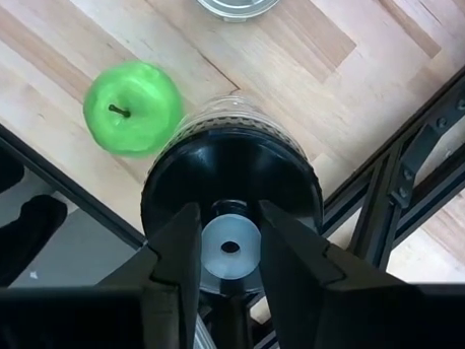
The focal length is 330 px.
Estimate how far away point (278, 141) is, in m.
0.118
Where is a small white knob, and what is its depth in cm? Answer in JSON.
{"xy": [230, 232], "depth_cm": 10.5}
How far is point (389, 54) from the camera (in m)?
0.285
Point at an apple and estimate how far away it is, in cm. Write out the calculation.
Position in the image: (133, 108)
Edges: (108, 150), (158, 66)
Apparent size = √((158 − 108)² + (150 − 66)²) = 98 px
Real size ≈ 7.7 cm
Distance = focal length × real size ÷ apparent size = 330 × 7.7 ÷ 98 = 25.9 cm
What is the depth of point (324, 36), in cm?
28.5
